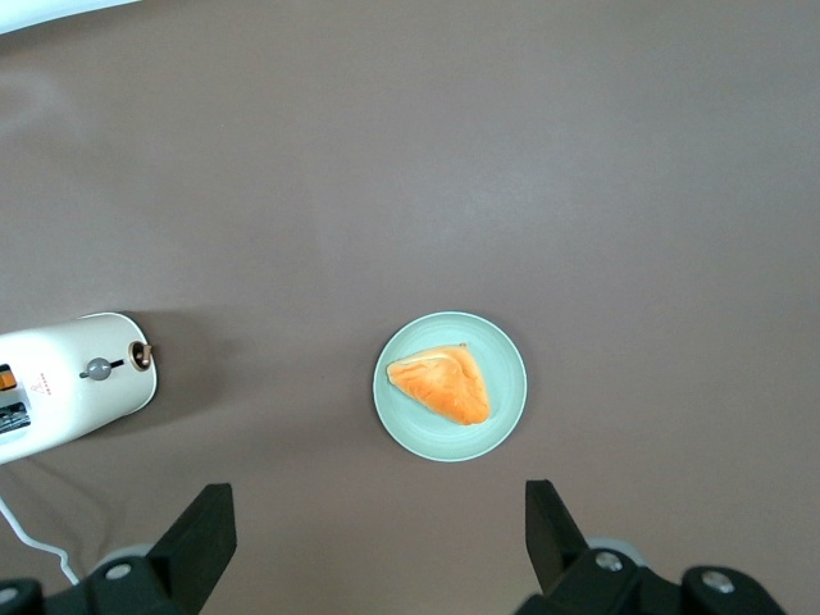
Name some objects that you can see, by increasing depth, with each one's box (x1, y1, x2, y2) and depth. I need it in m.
- white toaster: [0, 313, 158, 464], 0.501 m
- golden bread slice: [387, 343, 491, 425], 0.617 m
- light green plate: [373, 311, 527, 461], 0.656 m

